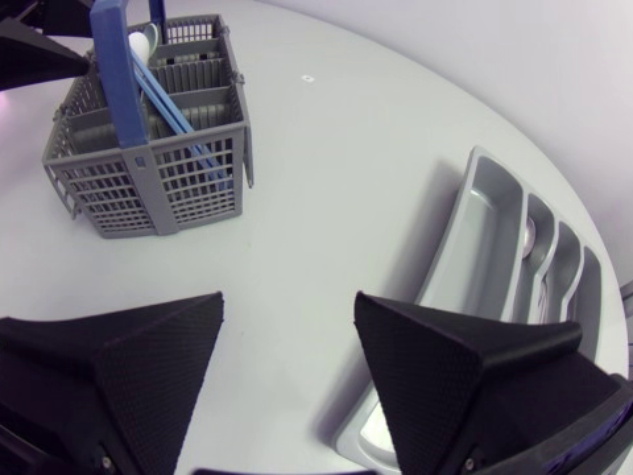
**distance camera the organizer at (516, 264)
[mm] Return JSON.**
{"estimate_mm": 254}

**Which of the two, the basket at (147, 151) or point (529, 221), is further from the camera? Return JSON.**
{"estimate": "point (529, 221)"}

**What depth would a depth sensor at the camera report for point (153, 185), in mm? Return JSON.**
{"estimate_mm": 188}

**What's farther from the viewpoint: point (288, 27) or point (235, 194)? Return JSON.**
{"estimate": "point (288, 27)"}

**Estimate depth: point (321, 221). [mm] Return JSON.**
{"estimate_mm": 296}

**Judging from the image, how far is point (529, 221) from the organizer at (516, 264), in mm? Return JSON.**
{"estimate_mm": 117}

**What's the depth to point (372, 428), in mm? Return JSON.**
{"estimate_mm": 210}

